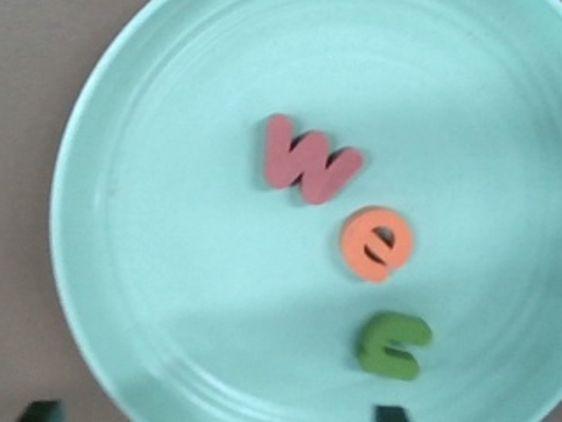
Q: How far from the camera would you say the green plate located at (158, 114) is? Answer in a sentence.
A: The distance from the camera to the green plate located at (158, 114) is 22.9 centimetres.
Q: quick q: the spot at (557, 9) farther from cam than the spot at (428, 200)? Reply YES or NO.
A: NO
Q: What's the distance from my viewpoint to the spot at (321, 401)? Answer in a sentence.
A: The photo places the spot at (321, 401) at a depth of 26.0 centimetres.
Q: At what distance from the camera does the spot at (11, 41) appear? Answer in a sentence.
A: The spot at (11, 41) appears at a camera distance of 22.7 centimetres.
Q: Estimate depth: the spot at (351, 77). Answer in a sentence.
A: The camera is separated from the spot at (351, 77) by 23.3 centimetres.
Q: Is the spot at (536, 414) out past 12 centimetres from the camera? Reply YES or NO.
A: YES
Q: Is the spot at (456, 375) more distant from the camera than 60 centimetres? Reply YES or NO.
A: NO
